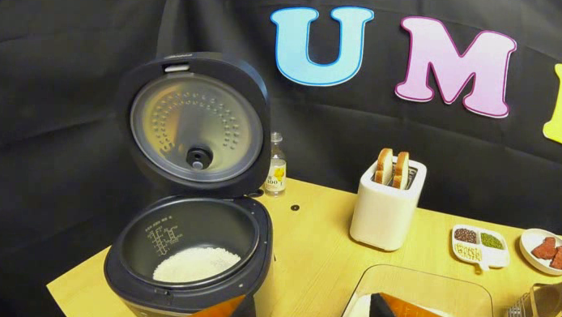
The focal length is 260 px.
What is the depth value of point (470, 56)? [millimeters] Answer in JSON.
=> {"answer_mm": 520}
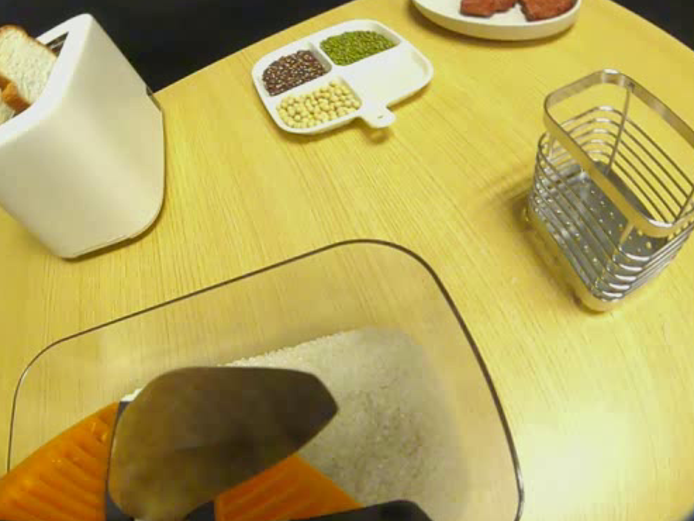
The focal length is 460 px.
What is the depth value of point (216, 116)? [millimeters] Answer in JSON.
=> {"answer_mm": 445}
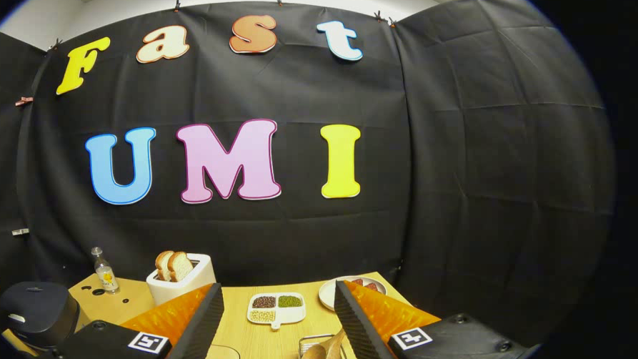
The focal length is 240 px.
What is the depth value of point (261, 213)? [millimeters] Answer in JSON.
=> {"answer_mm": 791}
